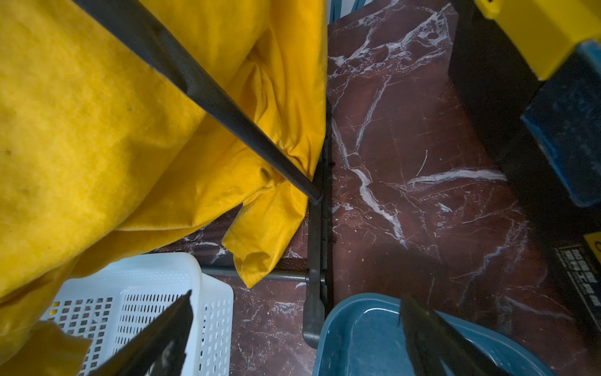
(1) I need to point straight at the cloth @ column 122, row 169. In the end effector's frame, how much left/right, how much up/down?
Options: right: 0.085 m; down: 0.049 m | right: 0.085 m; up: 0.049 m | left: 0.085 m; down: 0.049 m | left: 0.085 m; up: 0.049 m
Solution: left: 0.085 m; up: 0.049 m
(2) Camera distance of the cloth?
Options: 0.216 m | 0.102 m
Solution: 0.102 m
